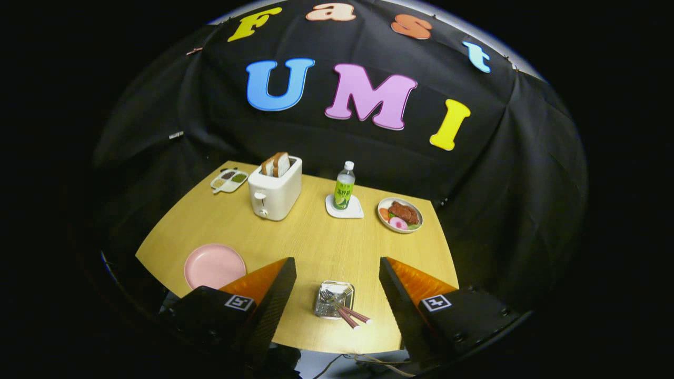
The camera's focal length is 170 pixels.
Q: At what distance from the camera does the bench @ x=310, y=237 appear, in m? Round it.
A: 0.53
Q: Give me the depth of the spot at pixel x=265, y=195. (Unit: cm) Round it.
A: 48
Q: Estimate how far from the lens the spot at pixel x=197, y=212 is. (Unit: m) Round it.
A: 0.51
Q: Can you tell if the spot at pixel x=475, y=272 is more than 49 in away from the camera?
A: Nope
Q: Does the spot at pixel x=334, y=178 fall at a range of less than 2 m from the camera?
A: Yep
